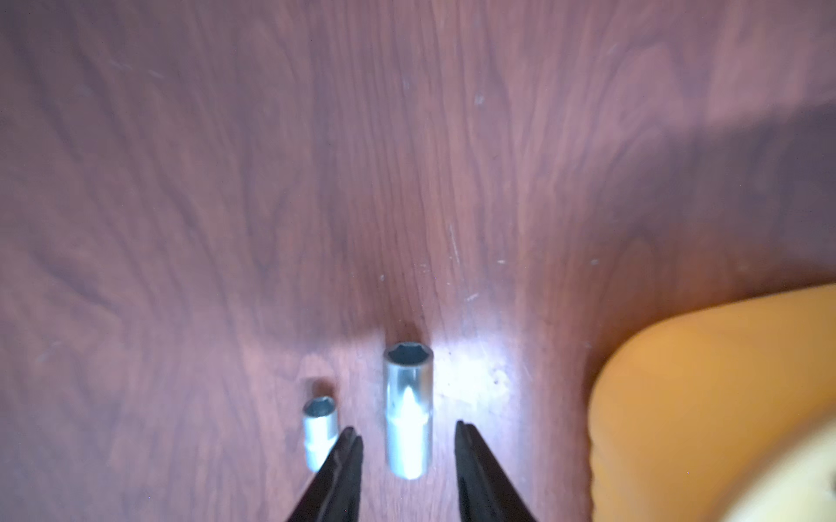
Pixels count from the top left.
the long socket at (408, 406), width
Options: 19 millimeters | 30 millimeters
Answer: 19 millimeters
How much is the distance from the shorter socket at (320, 428) to the long socket at (408, 406)?
Options: 21 millimeters | 38 millimeters
Answer: 38 millimeters
